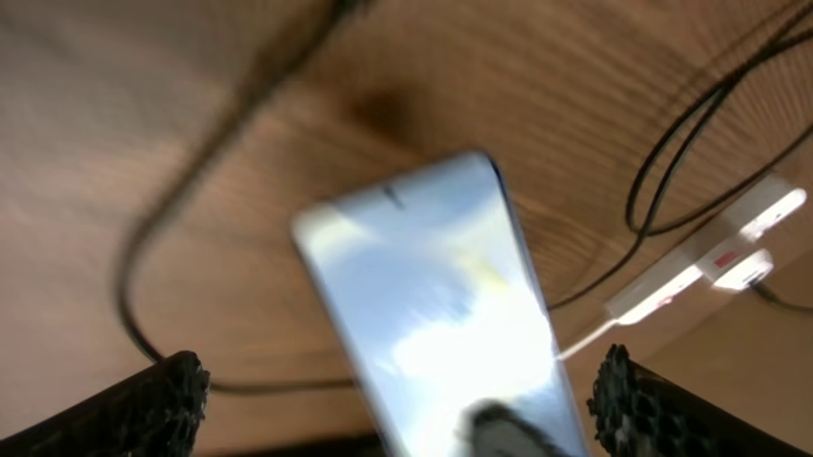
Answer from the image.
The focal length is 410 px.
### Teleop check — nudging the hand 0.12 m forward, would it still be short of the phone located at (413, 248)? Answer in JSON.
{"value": false}

